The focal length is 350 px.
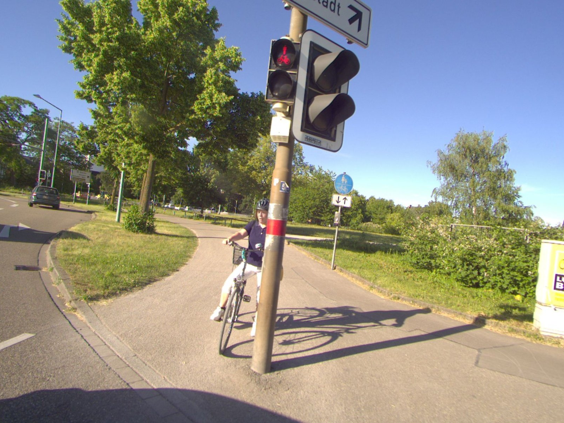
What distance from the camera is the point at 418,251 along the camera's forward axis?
1379cm

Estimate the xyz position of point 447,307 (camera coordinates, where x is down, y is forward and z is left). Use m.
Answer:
(1.77, 6.48, -3.15)

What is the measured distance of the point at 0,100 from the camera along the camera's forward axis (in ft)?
168

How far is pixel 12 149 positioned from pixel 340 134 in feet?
210

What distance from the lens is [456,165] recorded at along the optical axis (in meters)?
31.9

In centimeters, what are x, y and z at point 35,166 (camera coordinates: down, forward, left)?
(-723, 6074, 4179)

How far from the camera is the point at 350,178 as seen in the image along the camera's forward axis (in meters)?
10.5

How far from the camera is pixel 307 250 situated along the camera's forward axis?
1403 centimetres

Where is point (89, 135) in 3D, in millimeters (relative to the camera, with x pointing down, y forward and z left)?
(-6232, 30594, 16513)

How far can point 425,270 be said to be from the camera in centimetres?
1312

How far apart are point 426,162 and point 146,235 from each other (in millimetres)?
27653

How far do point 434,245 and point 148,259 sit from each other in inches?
402

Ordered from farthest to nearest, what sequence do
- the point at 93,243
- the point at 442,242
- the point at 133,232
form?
1. the point at 133,232
2. the point at 442,242
3. the point at 93,243

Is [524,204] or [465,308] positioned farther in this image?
[524,204]

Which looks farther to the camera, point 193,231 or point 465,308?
point 193,231

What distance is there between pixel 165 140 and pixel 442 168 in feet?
88.6

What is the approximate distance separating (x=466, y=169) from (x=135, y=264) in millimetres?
32935

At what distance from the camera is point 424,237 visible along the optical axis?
13242 mm

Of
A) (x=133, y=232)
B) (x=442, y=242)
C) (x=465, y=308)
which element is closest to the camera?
(x=465, y=308)

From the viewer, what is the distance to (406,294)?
753cm

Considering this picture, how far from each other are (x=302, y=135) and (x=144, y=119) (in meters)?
10.9

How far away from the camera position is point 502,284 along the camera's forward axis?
9.32 metres

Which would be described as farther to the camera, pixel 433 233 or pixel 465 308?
pixel 433 233
